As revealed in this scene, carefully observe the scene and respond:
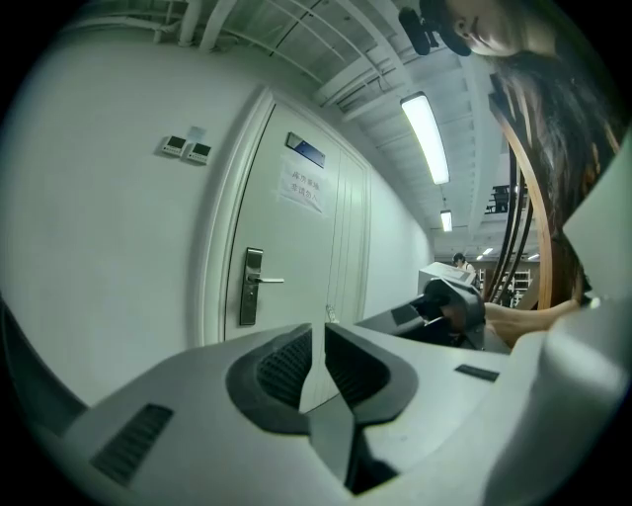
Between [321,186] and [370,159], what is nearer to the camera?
[321,186]

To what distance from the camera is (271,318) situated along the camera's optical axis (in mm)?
664

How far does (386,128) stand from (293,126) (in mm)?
1219

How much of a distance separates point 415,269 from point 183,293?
318.5 centimetres

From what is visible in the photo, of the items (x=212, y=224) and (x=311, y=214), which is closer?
(x=212, y=224)

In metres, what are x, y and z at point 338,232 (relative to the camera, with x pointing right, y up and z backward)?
(0.144, 0.129, -0.991)

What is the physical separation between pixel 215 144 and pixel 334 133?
2.813 ft

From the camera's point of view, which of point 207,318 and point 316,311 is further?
point 316,311

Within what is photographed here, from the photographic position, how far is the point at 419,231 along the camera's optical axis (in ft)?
9.17

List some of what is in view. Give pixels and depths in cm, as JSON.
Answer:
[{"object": "paper notice", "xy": [302, 186], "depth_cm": 79.0}, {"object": "lock plate", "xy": [251, 288], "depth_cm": 59.6}]

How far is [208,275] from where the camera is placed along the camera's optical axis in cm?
47.8

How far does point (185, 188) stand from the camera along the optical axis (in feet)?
1.39

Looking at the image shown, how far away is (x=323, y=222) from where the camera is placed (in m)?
0.90

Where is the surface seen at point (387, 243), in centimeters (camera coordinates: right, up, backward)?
(79.6, 9.2, -158.2)

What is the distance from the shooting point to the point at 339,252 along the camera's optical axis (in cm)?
99.5

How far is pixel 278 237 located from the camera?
0.70 m

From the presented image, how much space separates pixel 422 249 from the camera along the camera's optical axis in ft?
9.83

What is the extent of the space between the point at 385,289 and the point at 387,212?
87.3 cm
